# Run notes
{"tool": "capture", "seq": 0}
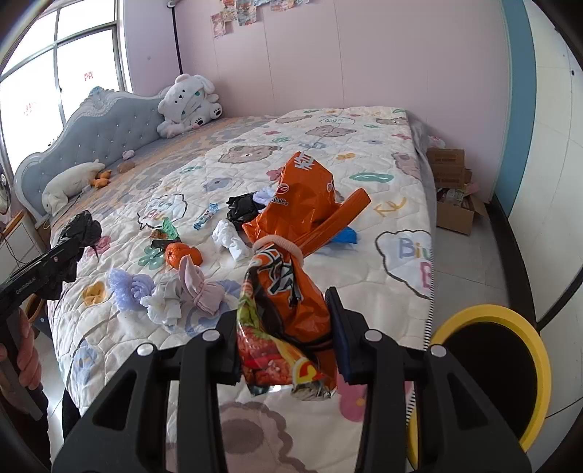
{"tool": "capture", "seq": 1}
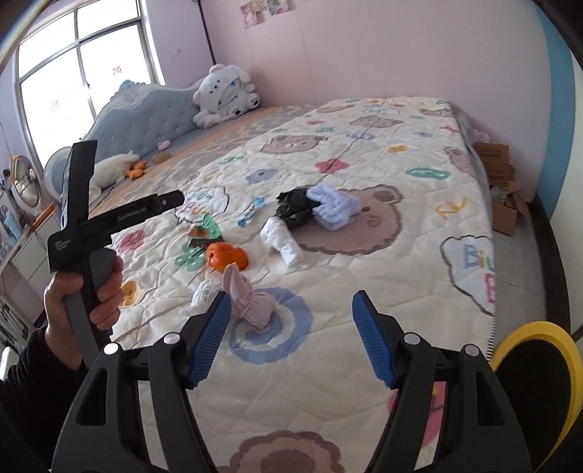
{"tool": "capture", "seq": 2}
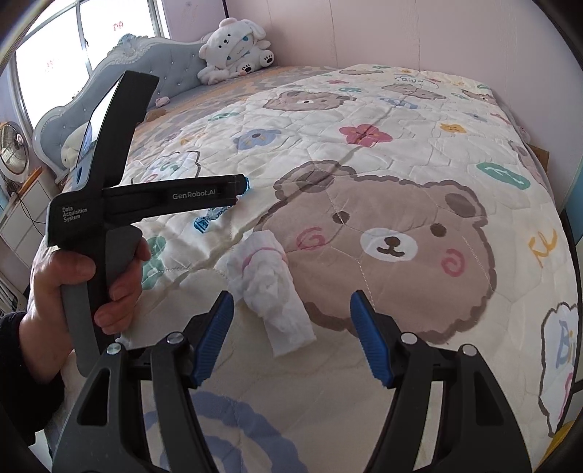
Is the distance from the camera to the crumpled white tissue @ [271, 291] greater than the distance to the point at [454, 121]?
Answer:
Nope
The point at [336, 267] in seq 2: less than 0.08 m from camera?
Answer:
Nope
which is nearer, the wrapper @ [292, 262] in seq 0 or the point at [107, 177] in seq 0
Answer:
The wrapper @ [292, 262] in seq 0
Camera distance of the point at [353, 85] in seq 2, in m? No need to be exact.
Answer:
0.6 m
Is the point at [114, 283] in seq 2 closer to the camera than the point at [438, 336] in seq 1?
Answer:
Yep
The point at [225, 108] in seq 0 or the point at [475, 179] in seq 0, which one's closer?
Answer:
The point at [475, 179] in seq 0
